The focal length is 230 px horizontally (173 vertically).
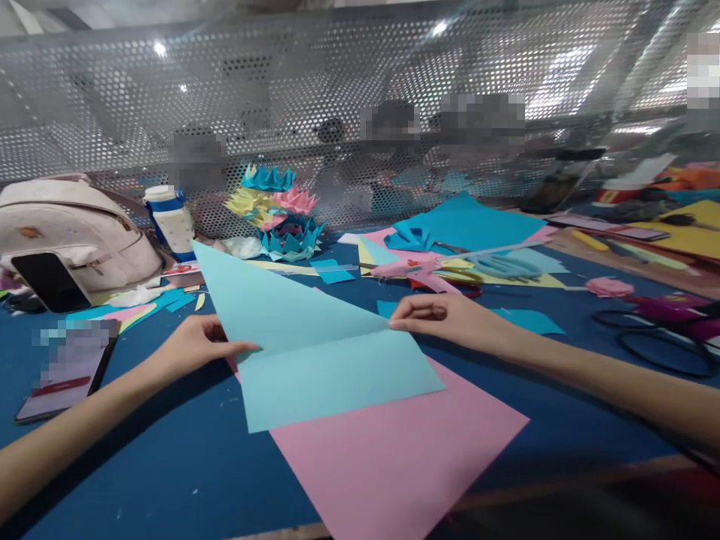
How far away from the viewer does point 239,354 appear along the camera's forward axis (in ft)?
0.82

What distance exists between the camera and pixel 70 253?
23.7 centimetres

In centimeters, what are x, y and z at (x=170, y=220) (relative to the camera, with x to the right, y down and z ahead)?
(-36.2, -13.5, 36.7)

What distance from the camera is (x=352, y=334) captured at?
0.999ft

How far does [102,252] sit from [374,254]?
0.54 meters

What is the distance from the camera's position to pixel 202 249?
0.24 meters

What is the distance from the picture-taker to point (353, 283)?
0.46 m

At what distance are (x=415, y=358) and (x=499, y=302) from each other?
21.6 cm

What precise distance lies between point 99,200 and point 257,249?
0.32 m

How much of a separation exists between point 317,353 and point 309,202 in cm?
38.1

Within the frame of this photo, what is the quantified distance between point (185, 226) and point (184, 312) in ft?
0.77

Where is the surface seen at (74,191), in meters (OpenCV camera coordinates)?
(-0.442, -0.173, 0.232)

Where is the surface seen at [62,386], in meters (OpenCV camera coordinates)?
(-0.335, 0.190, 0.170)

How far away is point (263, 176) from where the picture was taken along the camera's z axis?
0.40 metres

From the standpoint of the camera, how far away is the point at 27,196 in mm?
193

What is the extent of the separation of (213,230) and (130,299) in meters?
0.30

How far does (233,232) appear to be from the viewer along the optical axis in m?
0.53

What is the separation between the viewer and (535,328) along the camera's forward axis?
432mm

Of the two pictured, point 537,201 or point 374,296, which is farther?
point 537,201
